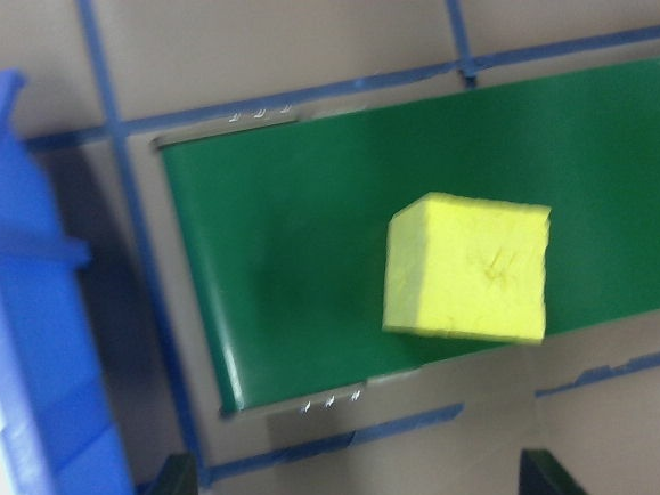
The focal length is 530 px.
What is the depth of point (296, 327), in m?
0.292
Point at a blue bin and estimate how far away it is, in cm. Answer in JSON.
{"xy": [19, 261], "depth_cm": 26.9}
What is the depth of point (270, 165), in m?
0.297
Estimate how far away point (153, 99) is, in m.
0.353
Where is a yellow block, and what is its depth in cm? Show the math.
Pixel: (465, 261)
Endpoints: (388, 260), (544, 272)
Size in the image = sqrt((544 - 388)^2 + (272 - 260)^2) = 156 px
Actual size: about 8.0 cm
Depth = focal length * actual size / size in the image = 530 * 8.0 / 156 = 27.2 cm
